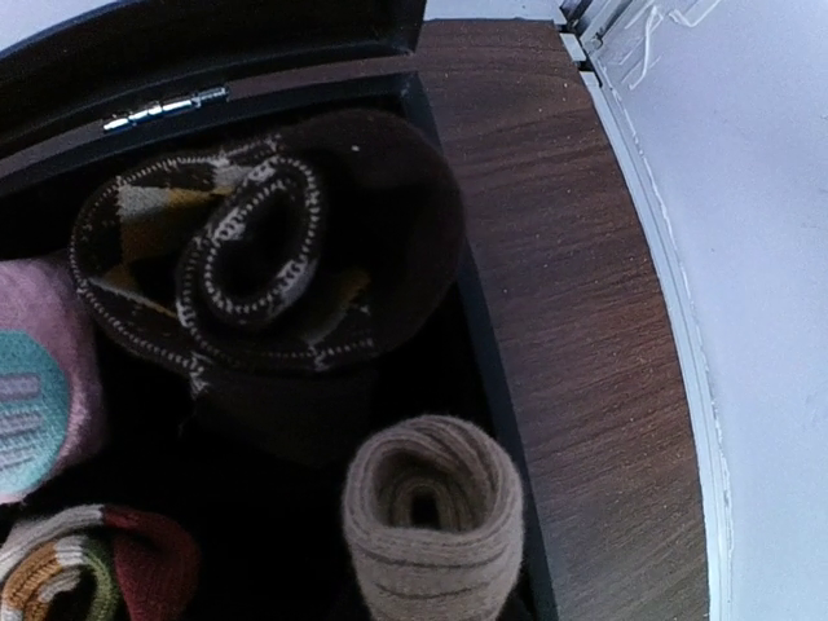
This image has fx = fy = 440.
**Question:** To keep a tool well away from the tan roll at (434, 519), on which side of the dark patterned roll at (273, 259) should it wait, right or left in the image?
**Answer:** Left

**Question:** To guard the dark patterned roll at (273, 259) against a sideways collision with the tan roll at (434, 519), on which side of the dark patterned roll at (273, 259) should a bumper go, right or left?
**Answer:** Right

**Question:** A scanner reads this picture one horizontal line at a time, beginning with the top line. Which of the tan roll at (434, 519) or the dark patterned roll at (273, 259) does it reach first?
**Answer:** The dark patterned roll

